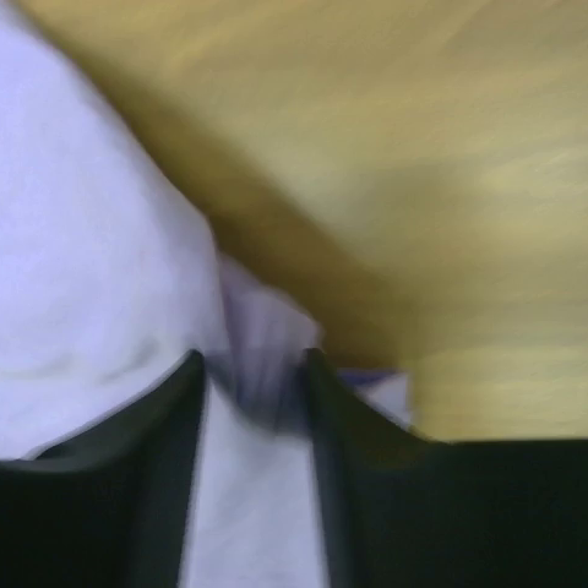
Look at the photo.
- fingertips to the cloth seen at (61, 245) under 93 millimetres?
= no
